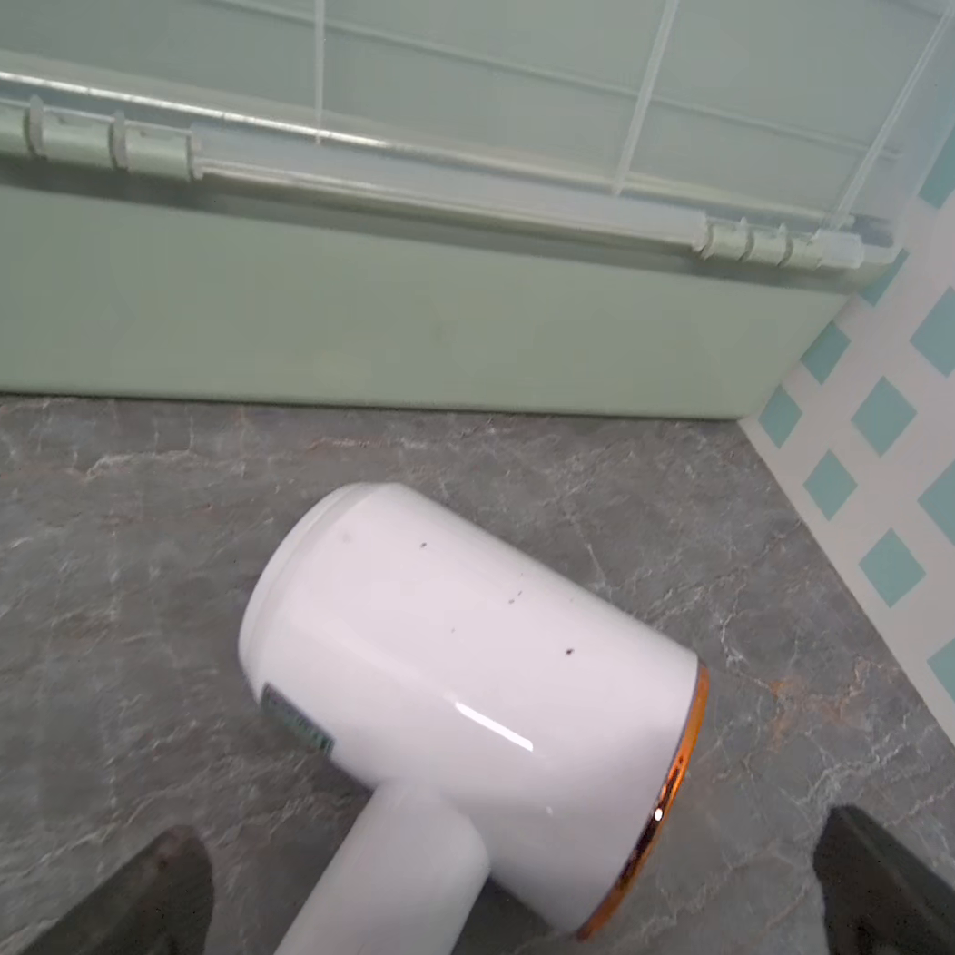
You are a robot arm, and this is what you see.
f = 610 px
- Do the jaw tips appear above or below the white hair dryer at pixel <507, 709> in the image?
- The jaw tips appear below the white hair dryer at pixel <507, 709> in the image.
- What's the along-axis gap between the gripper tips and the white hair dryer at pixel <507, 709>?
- Something like 1.9 inches.
